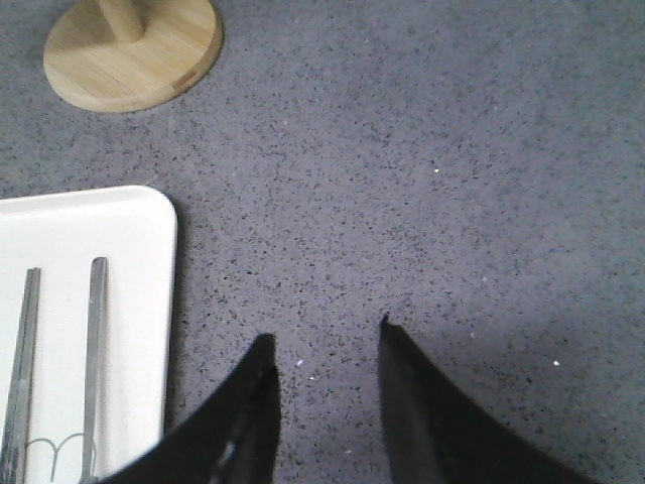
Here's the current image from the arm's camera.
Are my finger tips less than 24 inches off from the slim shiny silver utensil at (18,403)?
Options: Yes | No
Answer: Yes
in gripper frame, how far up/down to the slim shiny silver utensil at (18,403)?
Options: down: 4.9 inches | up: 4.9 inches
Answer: down: 4.9 inches
